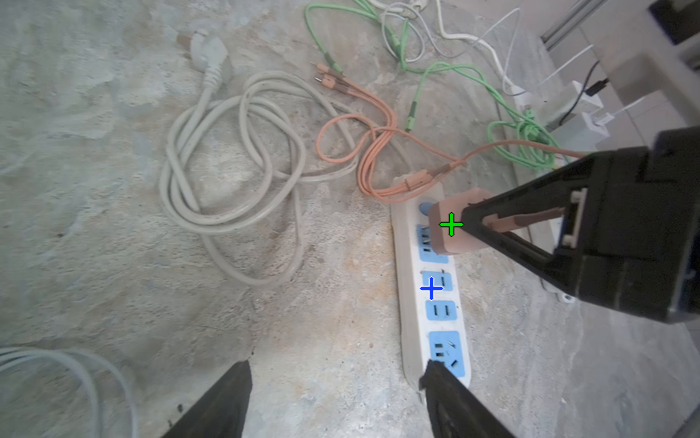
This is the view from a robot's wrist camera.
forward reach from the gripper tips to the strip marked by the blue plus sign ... 10.6 cm
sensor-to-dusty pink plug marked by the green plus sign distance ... 20.5 cm
